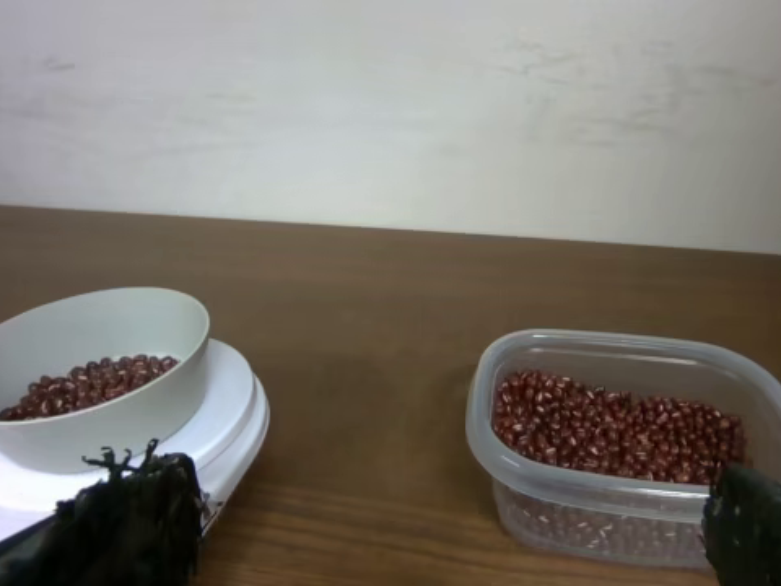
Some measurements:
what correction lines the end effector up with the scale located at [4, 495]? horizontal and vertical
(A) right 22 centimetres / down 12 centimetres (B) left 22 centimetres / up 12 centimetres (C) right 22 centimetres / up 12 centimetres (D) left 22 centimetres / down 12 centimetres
(D)
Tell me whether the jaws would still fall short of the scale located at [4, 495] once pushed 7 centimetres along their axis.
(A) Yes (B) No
(A)
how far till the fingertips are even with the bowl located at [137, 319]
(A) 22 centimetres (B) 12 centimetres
(A)
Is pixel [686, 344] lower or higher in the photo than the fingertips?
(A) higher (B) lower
(A)
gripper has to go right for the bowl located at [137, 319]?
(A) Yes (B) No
(B)
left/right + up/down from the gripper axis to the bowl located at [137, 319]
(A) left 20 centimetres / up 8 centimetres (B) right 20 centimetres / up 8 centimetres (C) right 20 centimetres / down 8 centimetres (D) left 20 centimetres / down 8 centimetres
(D)
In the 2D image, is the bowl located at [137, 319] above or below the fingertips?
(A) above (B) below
(A)
